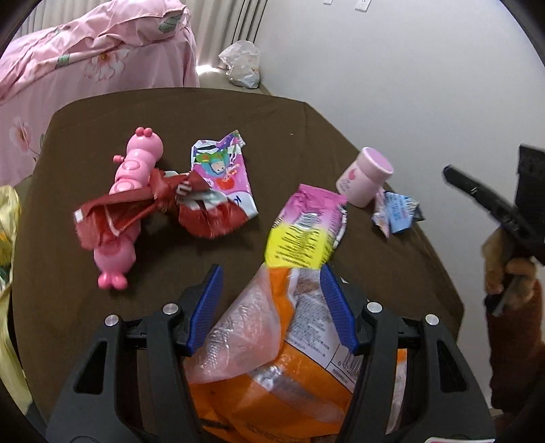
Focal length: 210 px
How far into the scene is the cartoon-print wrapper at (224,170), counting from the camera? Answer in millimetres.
The depth is 199 millimetres.
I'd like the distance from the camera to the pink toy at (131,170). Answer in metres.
The depth is 0.142 metres.
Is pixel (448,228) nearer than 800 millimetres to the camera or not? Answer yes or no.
yes
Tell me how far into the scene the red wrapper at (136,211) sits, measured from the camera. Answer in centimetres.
It's roughly 11.4 centimetres from the lens.
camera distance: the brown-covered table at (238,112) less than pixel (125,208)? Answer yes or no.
no
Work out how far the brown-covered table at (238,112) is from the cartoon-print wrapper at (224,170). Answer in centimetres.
Just about 16.6 centimetres.
